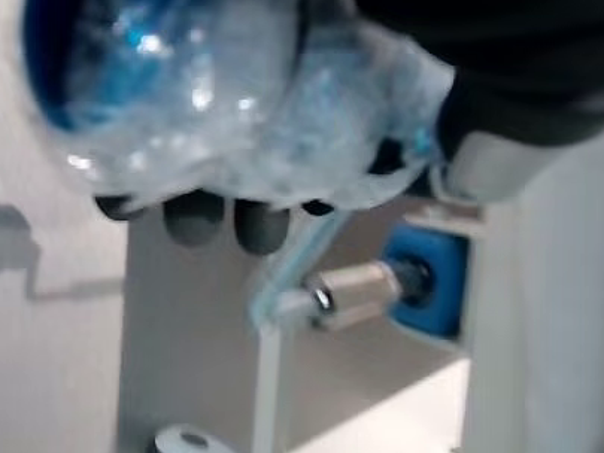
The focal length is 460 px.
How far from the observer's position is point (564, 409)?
21.2 centimetres

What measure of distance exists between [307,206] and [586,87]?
115 millimetres

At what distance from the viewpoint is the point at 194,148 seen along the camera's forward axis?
0.092m

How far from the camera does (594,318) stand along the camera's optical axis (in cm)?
20.4

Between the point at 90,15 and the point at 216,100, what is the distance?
1.09 inches

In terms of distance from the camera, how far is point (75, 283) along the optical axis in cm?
52.6

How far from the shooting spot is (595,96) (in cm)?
8.0

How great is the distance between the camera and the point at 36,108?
85 mm

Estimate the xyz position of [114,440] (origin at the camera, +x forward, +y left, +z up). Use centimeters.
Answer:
(58.8, 25.1, -28.7)

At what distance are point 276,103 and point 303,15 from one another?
0.021 m

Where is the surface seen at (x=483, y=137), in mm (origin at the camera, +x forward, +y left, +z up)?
(97, -35, 17)

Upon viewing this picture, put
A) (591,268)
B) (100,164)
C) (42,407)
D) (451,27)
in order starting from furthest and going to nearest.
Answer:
1. (42,407)
2. (591,268)
3. (100,164)
4. (451,27)

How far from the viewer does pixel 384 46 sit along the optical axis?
0.121 m

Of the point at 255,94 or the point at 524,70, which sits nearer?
the point at 524,70

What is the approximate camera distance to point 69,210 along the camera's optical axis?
51.3 cm

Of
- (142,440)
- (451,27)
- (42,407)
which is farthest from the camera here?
(142,440)

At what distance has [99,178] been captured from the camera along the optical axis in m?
0.097

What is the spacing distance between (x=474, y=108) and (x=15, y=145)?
1.654 feet

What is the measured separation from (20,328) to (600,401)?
20.51 inches

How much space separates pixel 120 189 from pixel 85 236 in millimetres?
481

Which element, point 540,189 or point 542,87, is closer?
point 542,87

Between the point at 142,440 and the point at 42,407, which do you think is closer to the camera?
the point at 42,407

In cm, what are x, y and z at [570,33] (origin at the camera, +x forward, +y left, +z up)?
(7.0, -3.6, 2.6)
